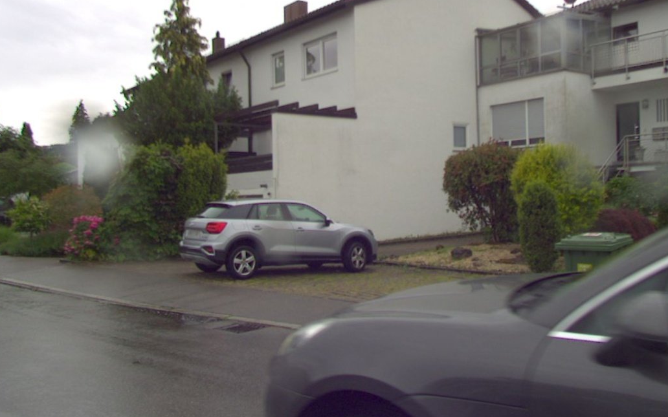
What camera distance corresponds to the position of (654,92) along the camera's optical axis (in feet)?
71.3

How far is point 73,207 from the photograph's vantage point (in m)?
18.4

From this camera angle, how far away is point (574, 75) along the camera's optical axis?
69.8ft

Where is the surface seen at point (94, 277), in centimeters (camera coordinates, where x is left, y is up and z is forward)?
(471, -131, 1284)

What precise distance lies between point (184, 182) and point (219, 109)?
23.2 ft

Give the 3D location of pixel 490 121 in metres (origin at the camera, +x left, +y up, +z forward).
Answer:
(-5.75, 3.09, 23.54)

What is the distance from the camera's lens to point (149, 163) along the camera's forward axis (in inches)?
608

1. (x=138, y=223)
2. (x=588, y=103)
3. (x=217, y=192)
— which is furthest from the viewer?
(x=588, y=103)

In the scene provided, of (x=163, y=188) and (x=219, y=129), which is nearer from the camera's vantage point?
(x=163, y=188)

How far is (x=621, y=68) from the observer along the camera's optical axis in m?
22.6

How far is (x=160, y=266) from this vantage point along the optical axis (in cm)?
1473

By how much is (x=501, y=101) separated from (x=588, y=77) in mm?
2954

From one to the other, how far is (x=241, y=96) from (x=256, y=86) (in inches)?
48.3

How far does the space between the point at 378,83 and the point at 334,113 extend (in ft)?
5.99

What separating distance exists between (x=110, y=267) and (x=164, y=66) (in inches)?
490

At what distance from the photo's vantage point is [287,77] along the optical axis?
2335 centimetres

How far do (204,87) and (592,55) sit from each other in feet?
46.4

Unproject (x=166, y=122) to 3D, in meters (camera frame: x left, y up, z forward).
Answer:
(5.53, 2.78, 21.38)

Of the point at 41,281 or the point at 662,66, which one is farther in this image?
the point at 662,66

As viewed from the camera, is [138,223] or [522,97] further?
[522,97]

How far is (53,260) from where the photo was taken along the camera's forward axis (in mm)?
16857

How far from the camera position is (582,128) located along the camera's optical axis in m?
21.6

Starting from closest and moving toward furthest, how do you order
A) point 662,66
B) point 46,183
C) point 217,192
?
point 217,192
point 662,66
point 46,183
